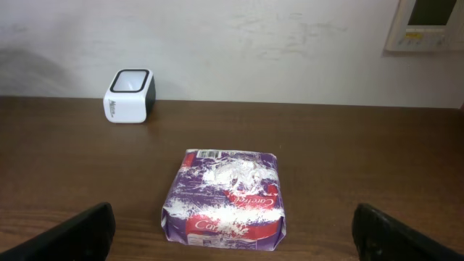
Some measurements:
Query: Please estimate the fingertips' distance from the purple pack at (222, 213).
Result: 15.4 cm.
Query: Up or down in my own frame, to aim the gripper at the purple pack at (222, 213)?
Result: Down.
